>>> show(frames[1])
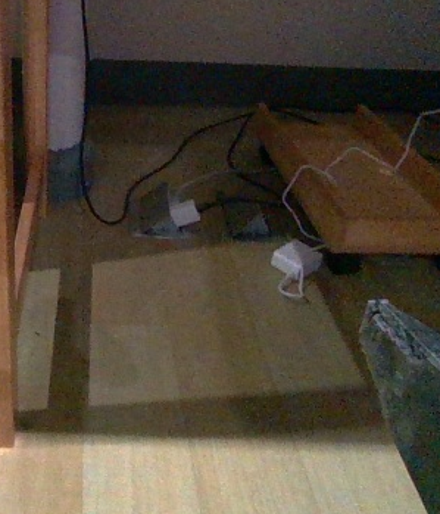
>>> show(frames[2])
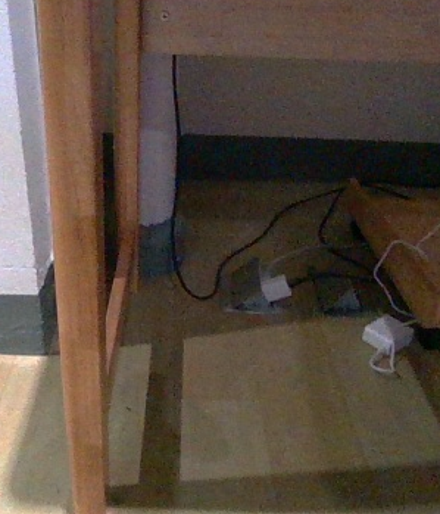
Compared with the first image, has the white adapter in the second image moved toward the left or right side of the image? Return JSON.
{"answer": "right"}
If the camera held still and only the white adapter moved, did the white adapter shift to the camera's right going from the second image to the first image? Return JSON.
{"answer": "no"}
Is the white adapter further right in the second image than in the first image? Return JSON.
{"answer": "yes"}
